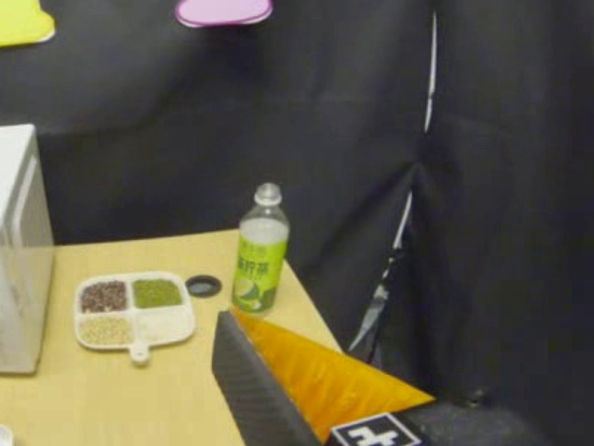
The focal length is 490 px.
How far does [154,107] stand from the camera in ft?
2.594

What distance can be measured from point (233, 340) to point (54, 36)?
2.464 ft

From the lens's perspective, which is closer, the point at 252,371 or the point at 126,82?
the point at 252,371

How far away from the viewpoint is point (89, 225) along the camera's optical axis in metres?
0.867

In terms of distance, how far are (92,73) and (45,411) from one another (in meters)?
0.612

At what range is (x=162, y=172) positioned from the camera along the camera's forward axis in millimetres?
867

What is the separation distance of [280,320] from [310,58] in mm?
542

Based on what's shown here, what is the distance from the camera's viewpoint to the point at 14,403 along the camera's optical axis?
448 mm

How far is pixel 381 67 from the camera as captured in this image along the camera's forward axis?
94.3 cm

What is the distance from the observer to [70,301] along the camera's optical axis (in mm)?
630

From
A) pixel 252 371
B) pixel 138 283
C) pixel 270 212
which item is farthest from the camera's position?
pixel 138 283

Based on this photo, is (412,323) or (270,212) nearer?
(270,212)

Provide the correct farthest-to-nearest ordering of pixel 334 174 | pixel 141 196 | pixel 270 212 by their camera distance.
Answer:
pixel 334 174
pixel 141 196
pixel 270 212

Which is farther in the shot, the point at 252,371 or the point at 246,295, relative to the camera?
the point at 246,295

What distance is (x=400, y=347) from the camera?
138.1cm

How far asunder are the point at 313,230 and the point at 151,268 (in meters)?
0.465

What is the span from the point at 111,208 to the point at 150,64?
1.065ft

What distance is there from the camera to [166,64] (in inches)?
29.75

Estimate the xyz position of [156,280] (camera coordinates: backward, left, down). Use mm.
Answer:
(-696, 207, 101)

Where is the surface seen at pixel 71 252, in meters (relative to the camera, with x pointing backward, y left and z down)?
(-0.737, 0.373, 0.065)

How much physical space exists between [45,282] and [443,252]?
905 millimetres

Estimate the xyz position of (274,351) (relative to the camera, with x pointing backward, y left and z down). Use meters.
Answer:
(-0.133, 0.003, 0.041)

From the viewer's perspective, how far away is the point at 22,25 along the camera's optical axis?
2.048ft
